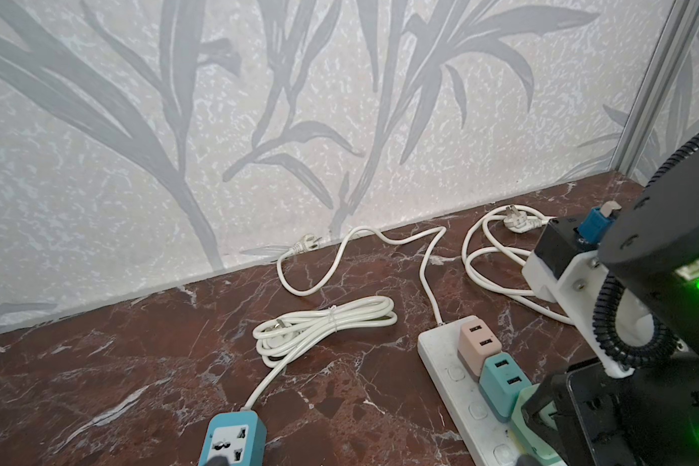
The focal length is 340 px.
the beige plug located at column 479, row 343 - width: 0.041 m.
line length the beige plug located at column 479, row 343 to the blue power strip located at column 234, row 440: 0.251 m.
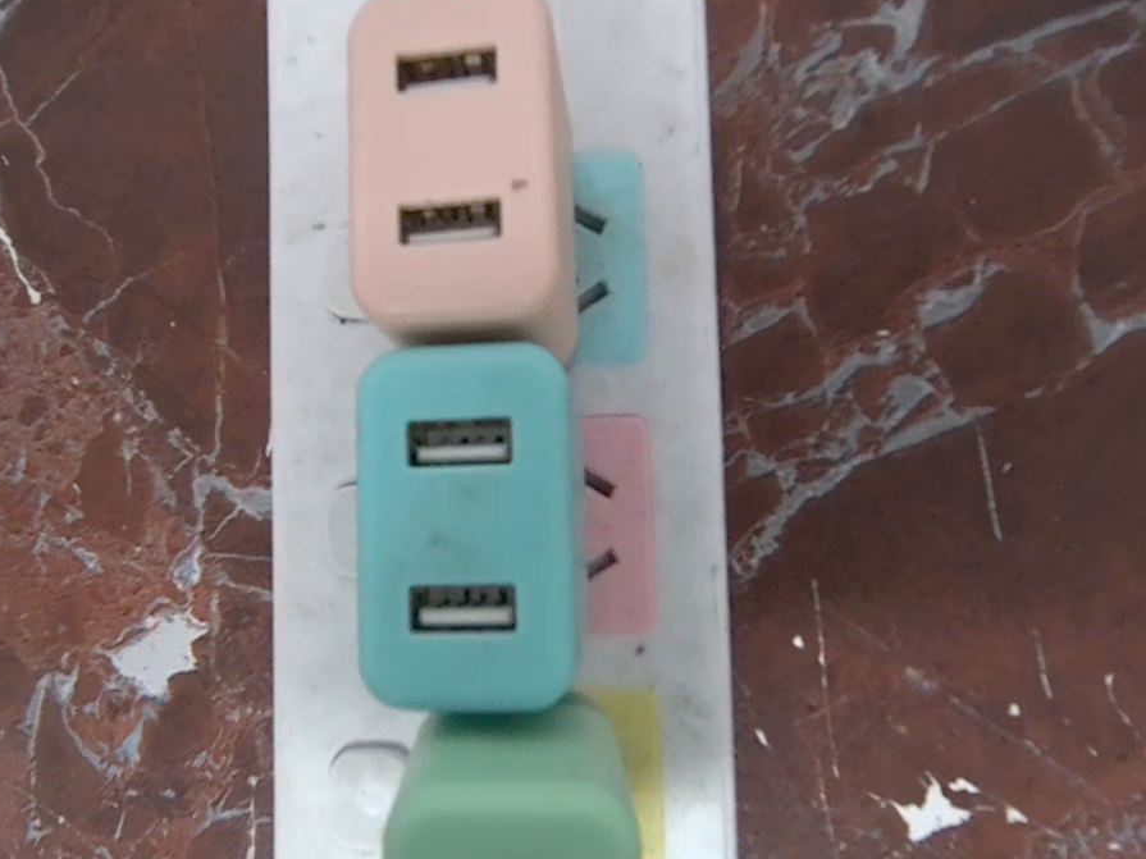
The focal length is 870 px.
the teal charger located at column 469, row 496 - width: 0.026 m.
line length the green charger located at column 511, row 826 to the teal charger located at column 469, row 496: 0.034 m.
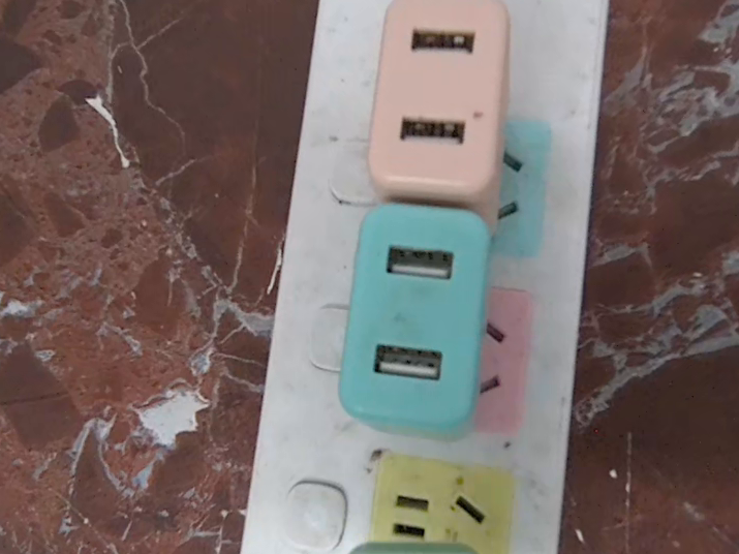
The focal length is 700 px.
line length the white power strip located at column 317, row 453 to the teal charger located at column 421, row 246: 0.067 m.
